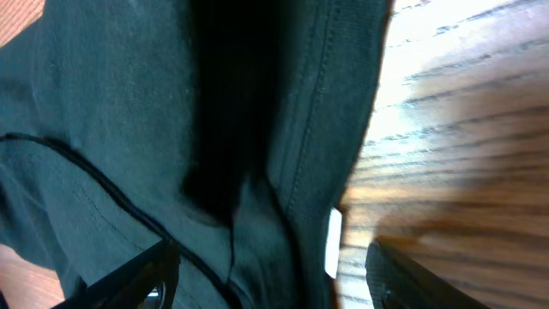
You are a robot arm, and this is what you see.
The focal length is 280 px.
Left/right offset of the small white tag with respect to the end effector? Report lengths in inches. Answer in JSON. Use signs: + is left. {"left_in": -0.9}
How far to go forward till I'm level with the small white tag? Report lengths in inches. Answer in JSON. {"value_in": 0.5}
